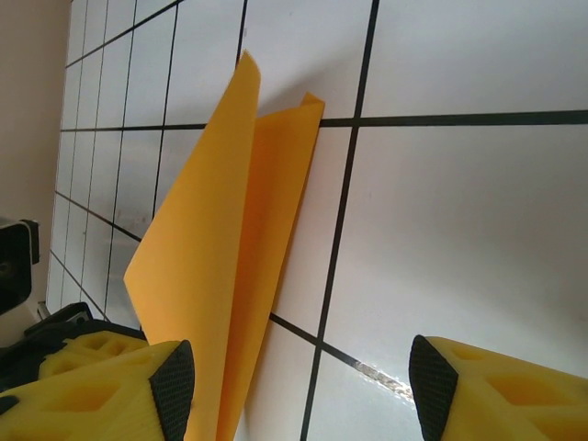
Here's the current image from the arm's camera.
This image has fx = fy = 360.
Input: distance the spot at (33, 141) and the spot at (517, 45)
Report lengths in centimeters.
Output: Roughly 72.2cm.
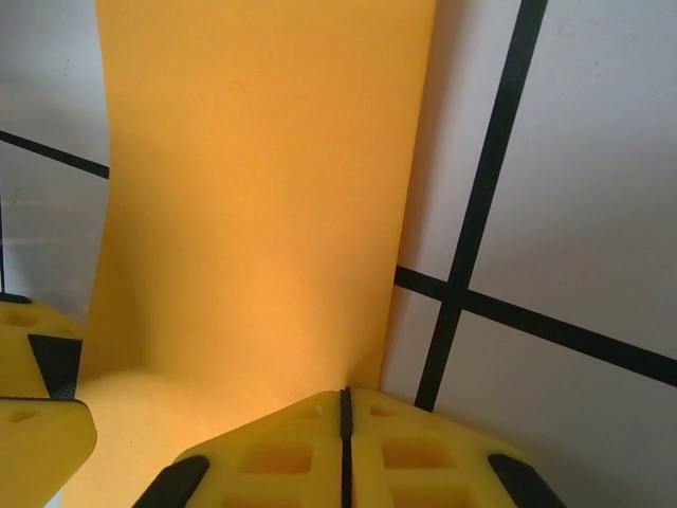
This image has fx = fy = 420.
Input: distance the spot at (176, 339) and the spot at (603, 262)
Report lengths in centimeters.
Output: Roughly 10.8cm.
